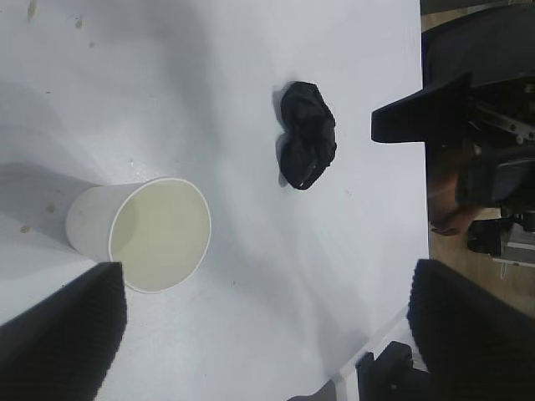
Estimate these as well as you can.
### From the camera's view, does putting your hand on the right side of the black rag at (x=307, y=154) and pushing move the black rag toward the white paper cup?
yes

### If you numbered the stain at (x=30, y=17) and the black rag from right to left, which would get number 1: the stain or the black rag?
the black rag

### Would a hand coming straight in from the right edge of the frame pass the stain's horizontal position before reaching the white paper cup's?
no

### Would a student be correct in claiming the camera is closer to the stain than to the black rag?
yes

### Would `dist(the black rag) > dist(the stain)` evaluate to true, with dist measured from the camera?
yes

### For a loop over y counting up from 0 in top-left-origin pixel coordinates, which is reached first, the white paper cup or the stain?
the stain

